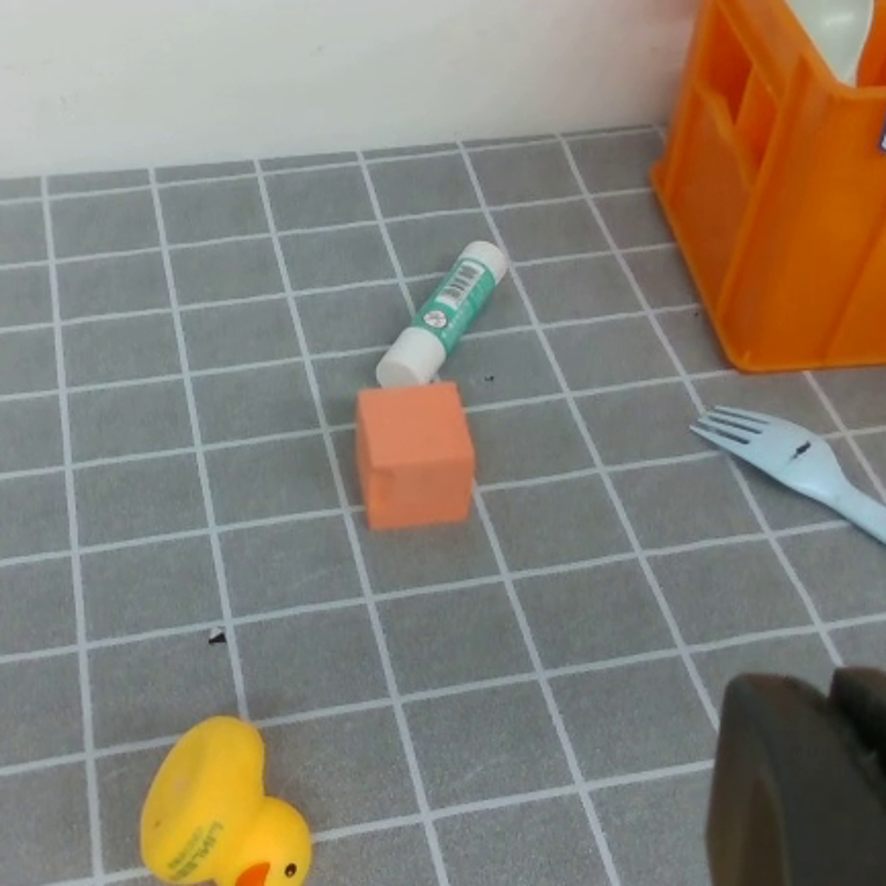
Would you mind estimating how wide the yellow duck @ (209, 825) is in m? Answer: 0.047
